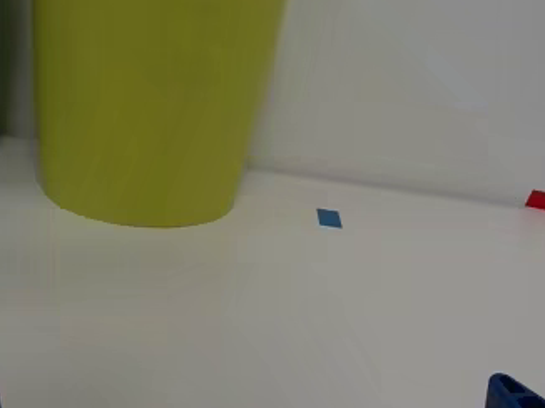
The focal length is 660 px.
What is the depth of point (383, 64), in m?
0.606
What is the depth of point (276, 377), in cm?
33.0
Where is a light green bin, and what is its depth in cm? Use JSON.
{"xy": [156, 35], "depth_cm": 41.6}
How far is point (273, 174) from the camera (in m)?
0.636
